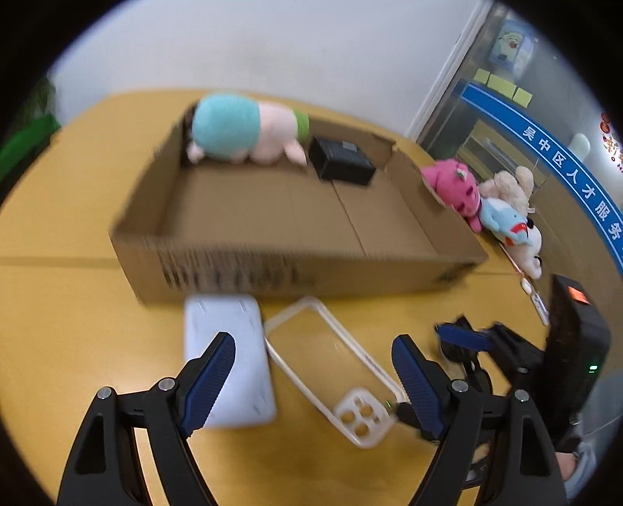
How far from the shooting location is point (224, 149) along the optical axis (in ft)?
0.934

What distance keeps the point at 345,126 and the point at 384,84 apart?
556 mm

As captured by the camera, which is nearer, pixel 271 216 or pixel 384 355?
pixel 384 355

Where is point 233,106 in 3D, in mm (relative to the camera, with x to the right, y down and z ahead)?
(-107, -214, 251)

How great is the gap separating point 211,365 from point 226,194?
0.253m

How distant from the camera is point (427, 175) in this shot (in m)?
0.538

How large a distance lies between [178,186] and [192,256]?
0.192m

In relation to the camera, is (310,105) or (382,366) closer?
(382,366)

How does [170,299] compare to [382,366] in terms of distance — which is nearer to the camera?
[170,299]

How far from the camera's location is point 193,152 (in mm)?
275

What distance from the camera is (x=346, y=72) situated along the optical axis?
0.638 meters

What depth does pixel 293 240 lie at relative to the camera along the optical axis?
0.280 meters

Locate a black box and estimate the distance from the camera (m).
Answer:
[343, 160], 0.364 m

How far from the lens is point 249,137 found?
0.937 feet

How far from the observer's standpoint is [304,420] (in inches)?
6.76

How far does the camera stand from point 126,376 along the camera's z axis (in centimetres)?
13.7

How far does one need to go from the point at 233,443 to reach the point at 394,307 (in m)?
0.232

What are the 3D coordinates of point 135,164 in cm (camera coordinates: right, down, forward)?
(-28.7, -16.8, 27.7)
